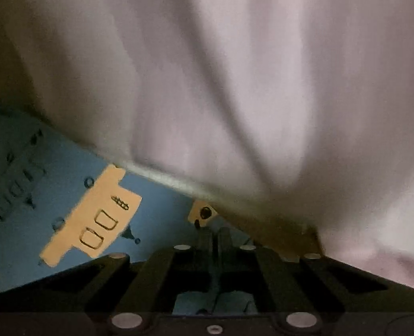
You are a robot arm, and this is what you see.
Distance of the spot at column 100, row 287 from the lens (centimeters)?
6.9cm

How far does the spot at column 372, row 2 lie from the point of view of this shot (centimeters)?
11.9cm

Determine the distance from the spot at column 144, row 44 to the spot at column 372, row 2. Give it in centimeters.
14.9cm

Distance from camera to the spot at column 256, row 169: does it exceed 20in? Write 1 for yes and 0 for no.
0

